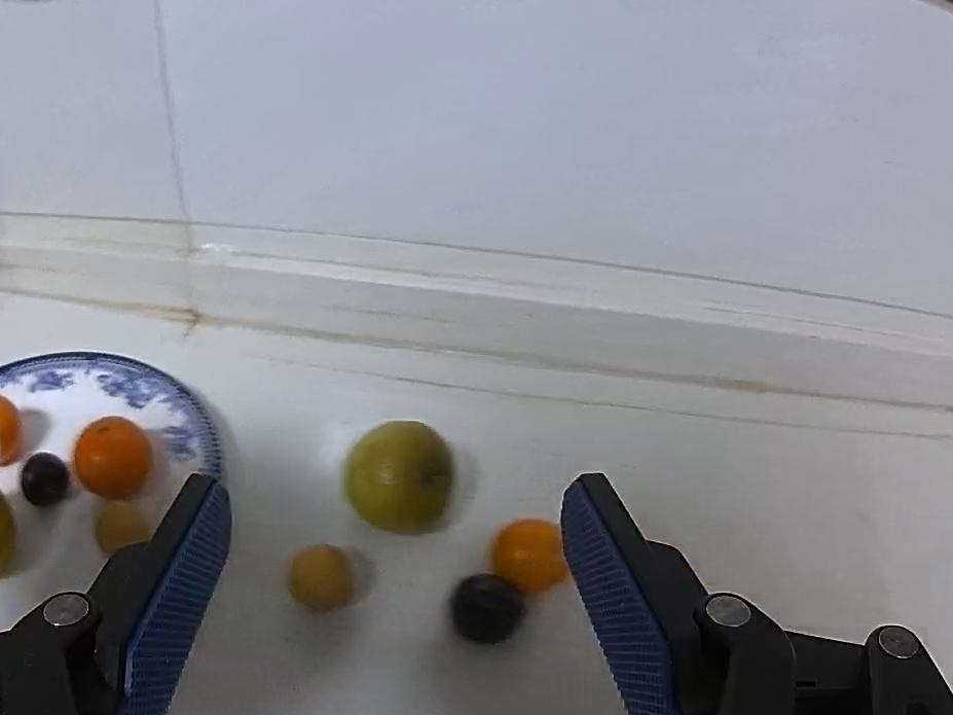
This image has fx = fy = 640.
Question: After a quarter turn counterclockwise, is the small yellow fruit at [322, 575] above or below the dark plum?
Options: below | above
Answer: below

Question: When passing the dark plum over to the small yellow fruit at [322, 575], does the object travel leftward in the photo?
Options: no | yes
Answer: yes

